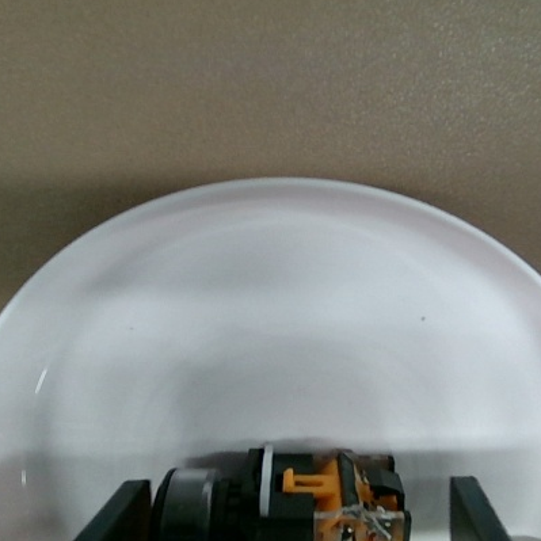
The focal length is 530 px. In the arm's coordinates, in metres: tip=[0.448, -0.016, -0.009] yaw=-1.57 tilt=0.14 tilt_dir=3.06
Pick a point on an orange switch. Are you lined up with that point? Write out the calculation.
Orange switch: at (285, 525)
Where the gripper would land: (300, 490)
Offset right in the image: about -0.001 m
Offset up in the image: about 0.012 m, after correcting for the viewing angle (in raw pixels, the point is below the landing spot)
Image right, in the arm's axes = (cos(yaw), sin(yaw)) = (cos(-1.57), sin(-1.57)) = (0.001, -1.000)
Image up, in the arm's axes = (-sin(yaw), cos(yaw)) = (1.000, 0.001)
Move = offset right * image right + offset up * image up = -0.001 * (0.001, -1.000) + 0.012 * (1.000, 0.001) = (0.012, 0.001) m
New position = tip + move = (0.448, -0.016) + (0.012, 0.001) = (0.460, -0.015) m
Length of the move = sqrt(0.012^2 + 0.001^2) = 0.012 m
Lined up (within 0.02 m)? 0.012 < 0.02, so yes
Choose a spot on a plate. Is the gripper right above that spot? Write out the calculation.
Plate: at (305, 311)
Where the gripper would land: (300, 490)
Offset right in the image: about 0.004 m
Offset up in the image: about 0.059 m
Image right, in the arm's axes = (cos(yaw), sin(yaw)) = (cos(-1.57), sin(-1.57)) = (0.001, -1.000)
Image up, in the arm's axes = (-sin(yaw), cos(yaw)) = (1.000, 0.001)
Move = offset right * image right + offset up * image up = 0.004 * (0.001, -1.000) + 0.059 * (1.000, 0.001) = (0.059, -0.004) m
New position = tip + move = (0.448, -0.016) + (0.059, -0.004) = (0.507, -0.020) m
Length of the move = sqrt(0.059^2 + (-0.004)^2) = 0.059 m
Lined up (within 0.02 m)? 0.059 >= 0.02, so no
